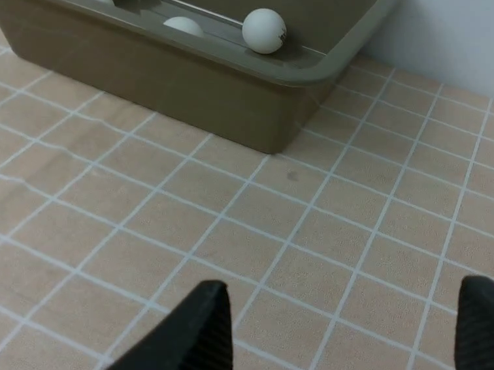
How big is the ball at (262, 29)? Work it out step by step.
Actual size: about 4.0 cm
Edges: (248, 15), (280, 47)
Apparent size = sqrt((280 - 248)^2 + (47 - 15)^2) = 45 px
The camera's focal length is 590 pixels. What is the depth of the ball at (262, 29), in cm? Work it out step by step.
Distance = focal length * actual size / apparent size = 590 * 4.0 / 45 = 52.4 cm
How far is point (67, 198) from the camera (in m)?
0.38
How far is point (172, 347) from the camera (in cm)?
8.9
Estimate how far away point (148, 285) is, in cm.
33.8
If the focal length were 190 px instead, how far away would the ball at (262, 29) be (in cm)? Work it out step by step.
Distance = focal length * actual size / apparent size = 190 * 4.0 / 45 = 16.9 cm
